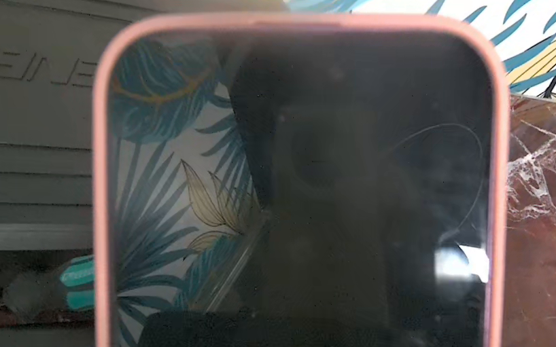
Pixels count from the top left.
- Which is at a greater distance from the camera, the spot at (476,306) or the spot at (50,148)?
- The spot at (50,148) is further.
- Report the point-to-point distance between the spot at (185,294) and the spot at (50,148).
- Close to 21.6 centimeters.
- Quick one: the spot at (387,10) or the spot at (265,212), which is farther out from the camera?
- Farther: the spot at (387,10)
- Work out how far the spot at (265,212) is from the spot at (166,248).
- The distance is about 1.9 centimeters.
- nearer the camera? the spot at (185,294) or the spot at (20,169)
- The spot at (185,294).
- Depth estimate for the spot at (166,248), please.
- That's 8.2 centimeters.
